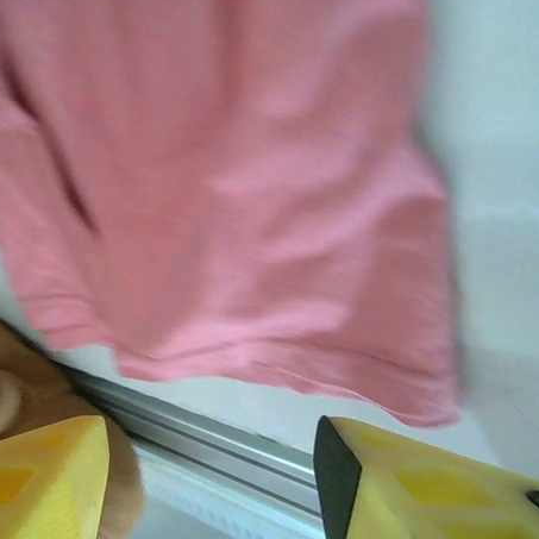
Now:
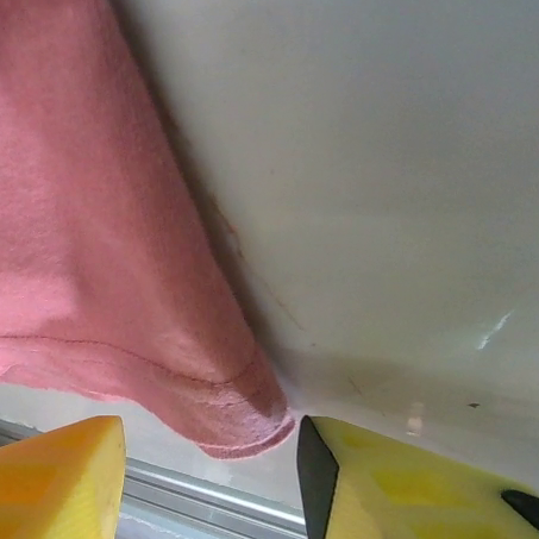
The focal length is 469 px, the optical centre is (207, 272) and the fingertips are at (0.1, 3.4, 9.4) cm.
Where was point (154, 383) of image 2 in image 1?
[384, 376]
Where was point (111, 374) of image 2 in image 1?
[342, 370]
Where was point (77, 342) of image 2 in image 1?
[327, 347]
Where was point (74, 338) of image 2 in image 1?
[324, 345]
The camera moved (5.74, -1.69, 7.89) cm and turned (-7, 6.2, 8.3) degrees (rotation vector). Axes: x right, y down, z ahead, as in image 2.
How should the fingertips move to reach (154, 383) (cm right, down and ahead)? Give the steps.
Match in image 1: (384, 376)
Lens distortion: small
Without the rotation = (384, 376) rotated by (7, -6.2, -8.3) degrees = (334, 293)
Parallax in x = 334 − 154 = 180 px
Pixels from centre = 334 − 207 = 127 px
Depth = (focal length × move right − pixels from centre × move ahead) ÷ parallax = (469 × 5.74 − 127 × 7.89) ÷ 180 = (2692.06 − 1002.03) ÷ 180 = 1690.03 ÷ 180 = 9.4 cm
Right of the camera = (x − centre x) × depth ÷ focal length = (154 − 207) × 9.4 ÷ 469 = -1.1 cm
Down from the camera = (y − centre y) × depth ÷ focal length = (383 − 272) × 9.4 ÷ 469 = 2.2 cm
From the fingertips = (right, down, depth) − fingertips = (-1.1, 2.2, 9.4) − (0.1, 3.4, 9.4) = (-1.2, -1.2, 0.0) cm
Between the fingers? maybe
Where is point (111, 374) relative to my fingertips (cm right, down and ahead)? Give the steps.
Match in image 1: (342, 370)
Lens distortion: small
Without the rotation = (342, 370) rotated by (7, -6.2, -8.3) degrees = (295, 294)
Parallax in x = 295 − 111 = 184 px
Pixels from centre = 295 − 207 = 88 px
Depth = (focal length × move right − pixels from centre × move ahead) ÷ parallax = (469 × 5.74 − 88 × 7.89) ÷ 184 = (2692.06 − 694.32) ÷ 184 = 1997.74 ÷ 184 = 10.9 cm
Right of the camera = (x − centre x) × depth ÷ focal length = (111 − 207) × 10.9 ÷ 469 = -2.2 cm
Down from the camera = (y − centre y) × depth ÷ focal length = (374 − 272) × 10.9 ÷ 469 = 2.4 cm
From the fingertips = (right, down, depth) − fingertips = (-2.2, 2.4, 10.9) − (0.1, 3.4, 9.4) = (-2.3, -1.0, 1.5) cm
Between the fingers? no
